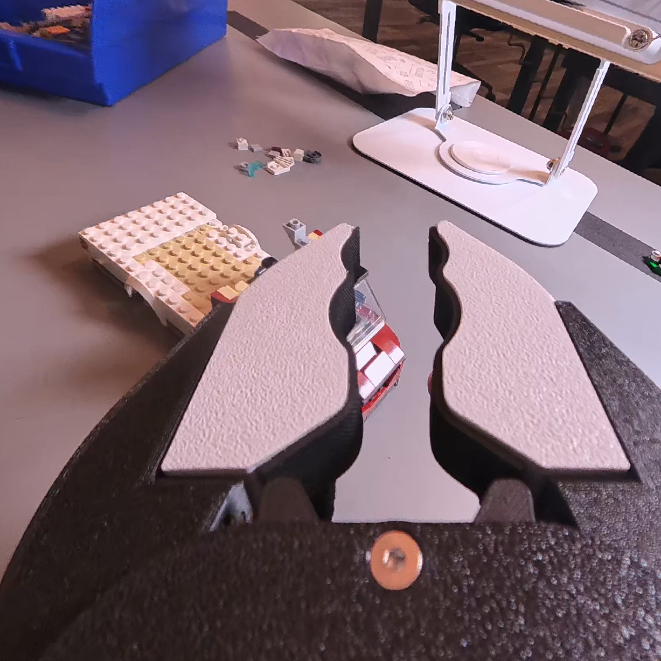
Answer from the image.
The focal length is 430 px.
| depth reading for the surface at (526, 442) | 66mm |
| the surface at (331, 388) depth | 79mm |
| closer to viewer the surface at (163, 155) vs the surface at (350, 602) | the surface at (350, 602) |
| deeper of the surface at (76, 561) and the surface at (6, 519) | the surface at (6, 519) |
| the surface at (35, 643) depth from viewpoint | 58mm |
